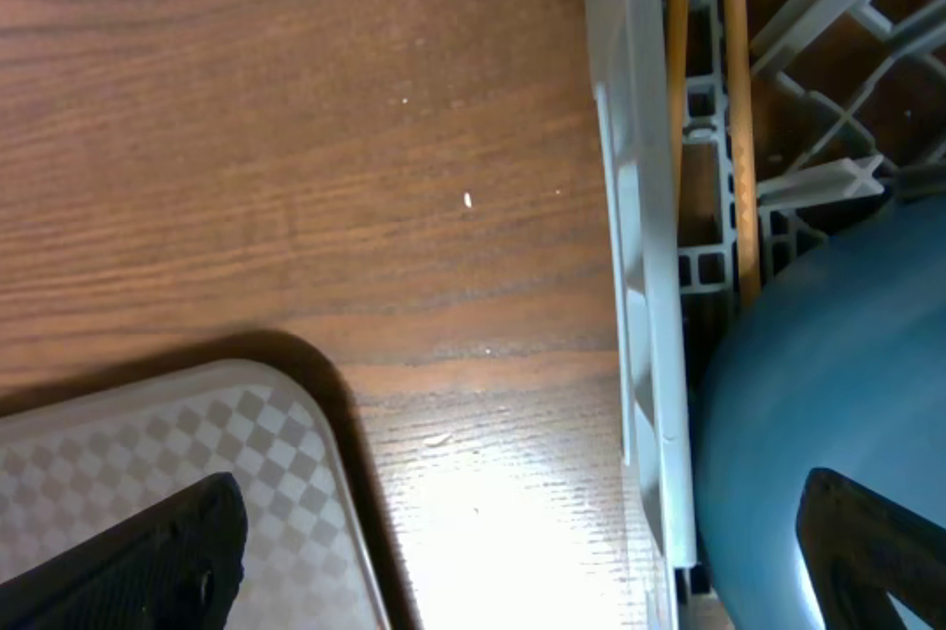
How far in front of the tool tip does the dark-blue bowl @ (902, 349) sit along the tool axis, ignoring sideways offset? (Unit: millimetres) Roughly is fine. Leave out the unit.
59
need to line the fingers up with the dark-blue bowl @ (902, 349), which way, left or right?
right
